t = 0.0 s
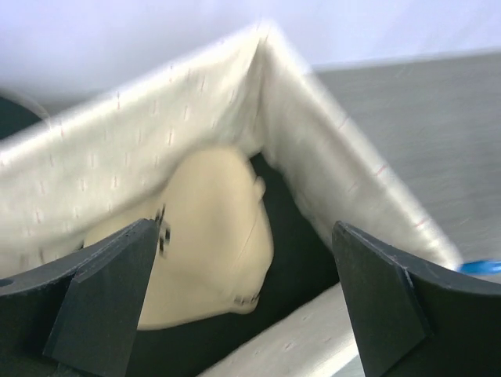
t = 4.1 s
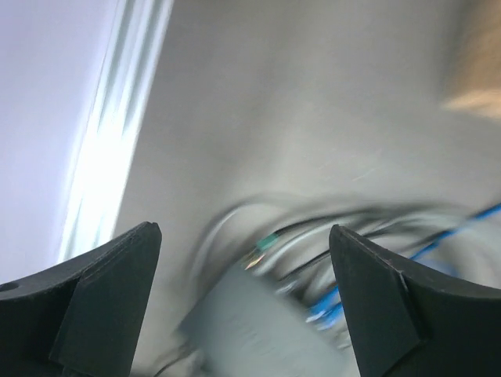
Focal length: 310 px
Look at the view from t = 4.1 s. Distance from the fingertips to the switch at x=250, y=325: 22.4 centimetres.
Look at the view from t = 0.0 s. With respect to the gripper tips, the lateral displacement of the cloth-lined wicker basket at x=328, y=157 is 7.3 centimetres to the right.
